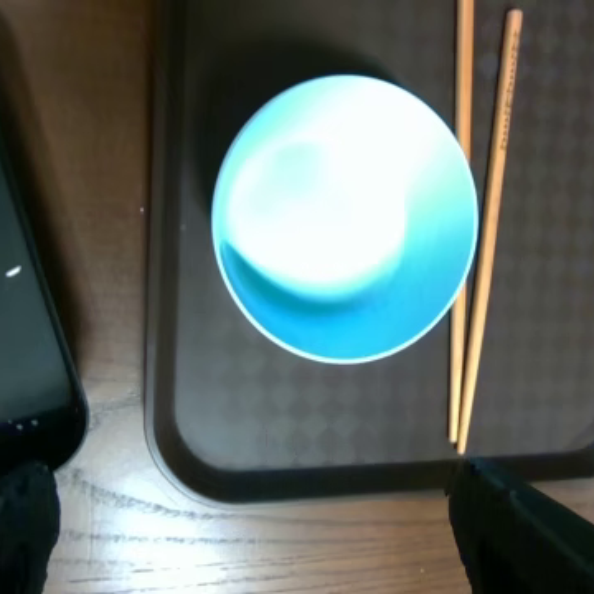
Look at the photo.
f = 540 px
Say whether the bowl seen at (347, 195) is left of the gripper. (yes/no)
no
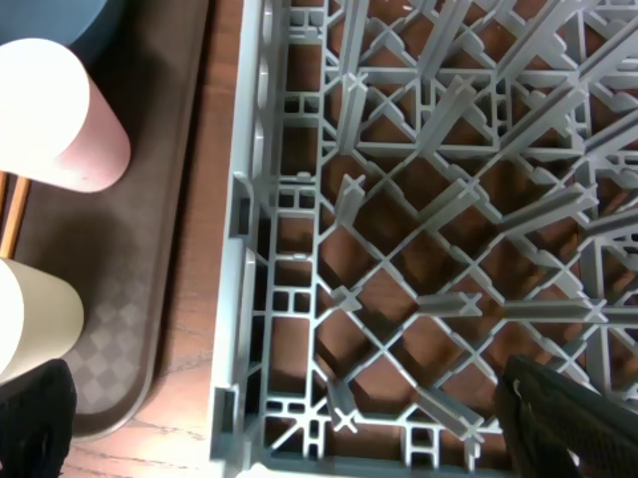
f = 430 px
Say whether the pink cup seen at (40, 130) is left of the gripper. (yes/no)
yes
